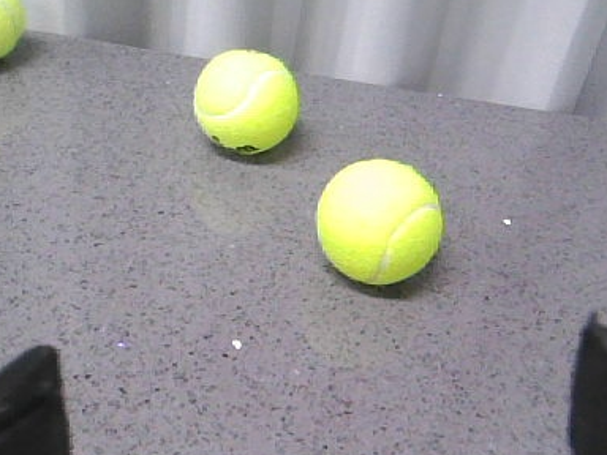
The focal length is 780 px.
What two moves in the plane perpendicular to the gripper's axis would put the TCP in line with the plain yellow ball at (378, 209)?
3.2 cm right; 8.0 cm down
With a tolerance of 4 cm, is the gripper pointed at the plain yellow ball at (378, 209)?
no
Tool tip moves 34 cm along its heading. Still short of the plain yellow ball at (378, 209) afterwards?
no
